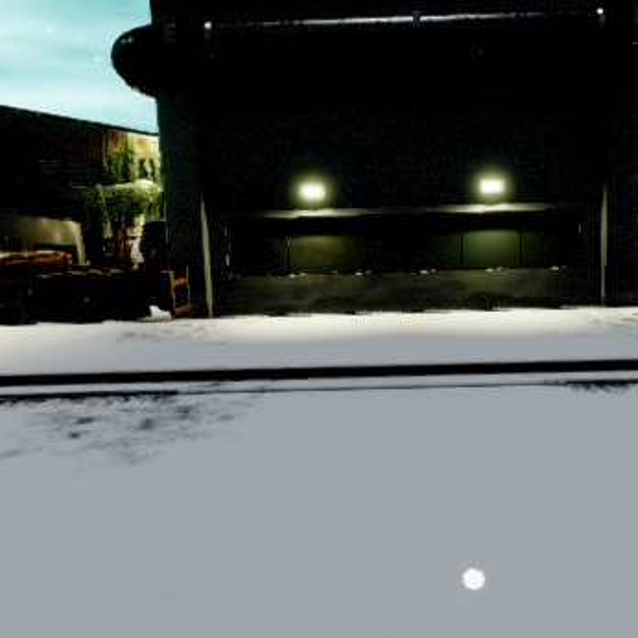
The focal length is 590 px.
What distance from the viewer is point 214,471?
5975mm

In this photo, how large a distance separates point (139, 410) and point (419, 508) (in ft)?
15.3

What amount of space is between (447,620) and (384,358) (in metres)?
5.76

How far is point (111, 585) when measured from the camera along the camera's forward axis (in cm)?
417

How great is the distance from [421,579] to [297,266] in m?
12.0

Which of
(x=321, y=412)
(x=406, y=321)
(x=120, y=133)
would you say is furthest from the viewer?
(x=120, y=133)

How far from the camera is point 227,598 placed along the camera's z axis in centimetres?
390

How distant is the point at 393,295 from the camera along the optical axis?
1506cm

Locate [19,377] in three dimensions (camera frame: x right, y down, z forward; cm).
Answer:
(-445, 86, 969)

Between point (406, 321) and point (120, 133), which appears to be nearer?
point (406, 321)

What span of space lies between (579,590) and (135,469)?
4.29m

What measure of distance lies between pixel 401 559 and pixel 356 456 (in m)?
1.97

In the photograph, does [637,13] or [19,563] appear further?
[637,13]

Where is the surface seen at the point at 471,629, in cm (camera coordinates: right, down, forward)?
(88, 176, 334)

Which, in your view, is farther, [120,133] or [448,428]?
[120,133]

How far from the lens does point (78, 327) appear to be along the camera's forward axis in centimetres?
1441

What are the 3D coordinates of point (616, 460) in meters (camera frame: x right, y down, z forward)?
(2.89, 1.36, 5.42)

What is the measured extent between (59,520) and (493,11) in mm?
12940

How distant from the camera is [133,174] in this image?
3337 cm

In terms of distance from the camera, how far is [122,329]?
1379cm

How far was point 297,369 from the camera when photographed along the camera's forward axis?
9.04 meters

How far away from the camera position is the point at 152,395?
8977mm

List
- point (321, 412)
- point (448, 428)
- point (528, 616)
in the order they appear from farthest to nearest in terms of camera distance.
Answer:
point (321, 412), point (448, 428), point (528, 616)
